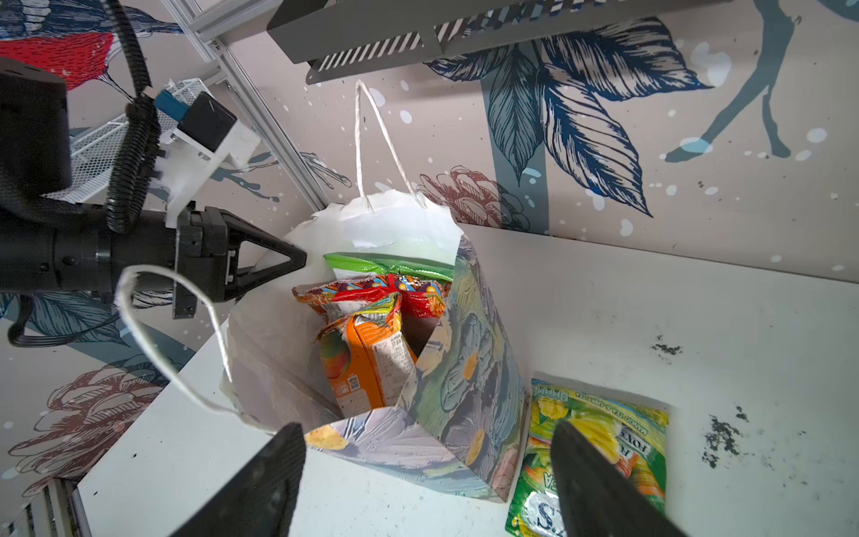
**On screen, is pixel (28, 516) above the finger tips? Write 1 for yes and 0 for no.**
0.

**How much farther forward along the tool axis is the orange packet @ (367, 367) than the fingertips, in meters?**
0.143 meters more.

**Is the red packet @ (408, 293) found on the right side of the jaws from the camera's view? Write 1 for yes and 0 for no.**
0

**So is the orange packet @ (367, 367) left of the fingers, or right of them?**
The answer is left.

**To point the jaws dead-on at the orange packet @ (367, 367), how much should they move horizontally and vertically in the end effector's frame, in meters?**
The gripper should go 0.056 meters left and 0.112 meters down.

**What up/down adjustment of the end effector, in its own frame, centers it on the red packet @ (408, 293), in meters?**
The up/down offset of the red packet @ (408, 293) from the tool axis, in the gripper's own frame, is 0.054 meters down.

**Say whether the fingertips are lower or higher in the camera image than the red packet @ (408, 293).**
The fingertips are lower in the camera image.

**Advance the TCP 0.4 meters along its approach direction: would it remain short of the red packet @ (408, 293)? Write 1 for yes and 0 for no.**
0

